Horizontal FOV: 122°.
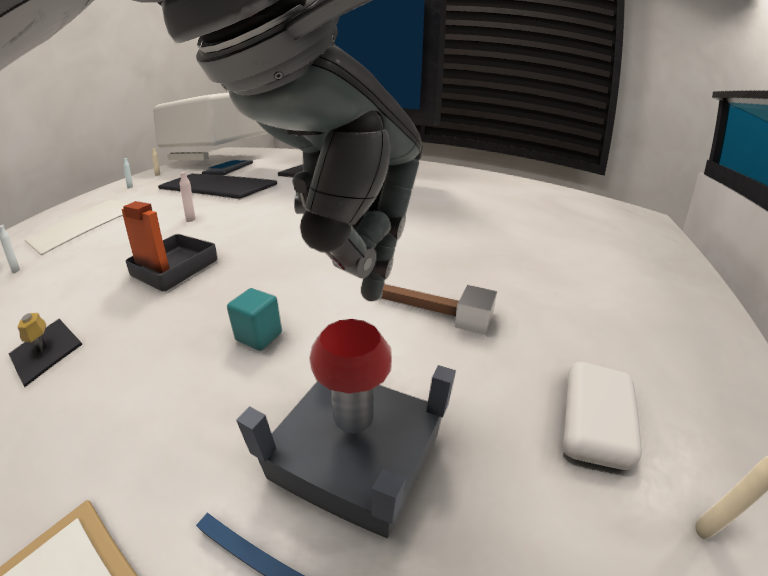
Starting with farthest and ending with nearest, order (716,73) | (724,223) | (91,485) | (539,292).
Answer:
(716,73), (724,223), (539,292), (91,485)

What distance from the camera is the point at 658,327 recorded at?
489 mm

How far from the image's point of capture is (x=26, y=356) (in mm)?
354

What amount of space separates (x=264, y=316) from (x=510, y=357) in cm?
31.2

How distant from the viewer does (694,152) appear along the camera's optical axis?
1681 millimetres

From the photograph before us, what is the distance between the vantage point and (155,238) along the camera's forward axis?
508 millimetres

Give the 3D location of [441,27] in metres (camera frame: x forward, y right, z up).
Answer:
(0.873, 0.172, 0.781)

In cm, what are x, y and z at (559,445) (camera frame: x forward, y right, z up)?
(31.5, 18.0, -16.2)

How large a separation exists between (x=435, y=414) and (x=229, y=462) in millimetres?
199

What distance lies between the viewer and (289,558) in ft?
0.717

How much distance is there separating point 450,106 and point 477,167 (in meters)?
0.490

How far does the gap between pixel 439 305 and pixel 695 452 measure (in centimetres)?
40.2

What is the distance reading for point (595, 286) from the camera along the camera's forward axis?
602 mm

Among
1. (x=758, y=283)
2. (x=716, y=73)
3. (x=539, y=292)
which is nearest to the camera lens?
(x=539, y=292)

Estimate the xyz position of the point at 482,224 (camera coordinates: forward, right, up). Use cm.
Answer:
(84.6, 24.0, 15.5)

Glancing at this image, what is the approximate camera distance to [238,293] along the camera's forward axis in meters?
0.545

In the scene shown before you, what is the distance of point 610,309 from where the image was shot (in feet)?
1.756

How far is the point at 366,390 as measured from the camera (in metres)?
0.222

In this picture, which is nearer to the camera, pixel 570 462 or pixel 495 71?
pixel 570 462

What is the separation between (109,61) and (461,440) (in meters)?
2.572

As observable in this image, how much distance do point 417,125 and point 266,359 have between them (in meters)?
2.403

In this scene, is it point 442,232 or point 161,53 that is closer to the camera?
point 442,232

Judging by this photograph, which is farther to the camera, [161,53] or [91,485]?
[161,53]
